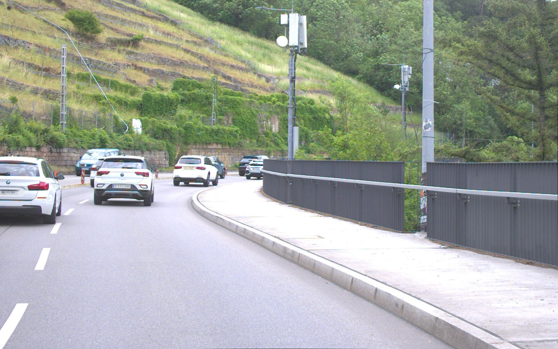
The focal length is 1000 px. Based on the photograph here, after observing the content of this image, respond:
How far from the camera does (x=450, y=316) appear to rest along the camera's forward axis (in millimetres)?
8590

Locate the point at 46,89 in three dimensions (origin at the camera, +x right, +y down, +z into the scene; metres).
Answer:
(-17.47, -6.10, 75.41)

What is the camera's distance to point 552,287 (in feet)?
34.2

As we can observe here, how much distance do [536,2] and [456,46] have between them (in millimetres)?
2826

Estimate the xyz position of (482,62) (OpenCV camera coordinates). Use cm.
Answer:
(663, -348, 3219)

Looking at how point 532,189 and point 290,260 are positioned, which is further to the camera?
point 290,260

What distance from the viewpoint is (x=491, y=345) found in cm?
726

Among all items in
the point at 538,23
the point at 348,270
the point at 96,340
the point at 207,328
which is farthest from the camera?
the point at 538,23

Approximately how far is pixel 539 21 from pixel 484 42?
10.1 ft

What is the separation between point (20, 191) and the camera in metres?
20.5

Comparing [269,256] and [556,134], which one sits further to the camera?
[556,134]

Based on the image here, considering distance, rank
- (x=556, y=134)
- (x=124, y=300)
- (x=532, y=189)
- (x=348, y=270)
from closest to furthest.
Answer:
(x=124, y=300) → (x=348, y=270) → (x=532, y=189) → (x=556, y=134)

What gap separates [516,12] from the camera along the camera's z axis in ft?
99.3

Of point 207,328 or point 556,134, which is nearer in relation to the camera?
point 207,328

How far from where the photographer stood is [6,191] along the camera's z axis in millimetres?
20410

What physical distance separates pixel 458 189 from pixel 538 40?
567 inches

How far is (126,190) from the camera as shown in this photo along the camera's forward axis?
2998cm

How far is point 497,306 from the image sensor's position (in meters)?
9.23

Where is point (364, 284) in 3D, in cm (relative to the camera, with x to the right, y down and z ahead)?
(99, 127, 1120)

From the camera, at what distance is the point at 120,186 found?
1174 inches

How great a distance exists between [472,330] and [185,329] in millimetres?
2597

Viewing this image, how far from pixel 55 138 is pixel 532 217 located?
54228 mm

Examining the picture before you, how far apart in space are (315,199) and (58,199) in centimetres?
780
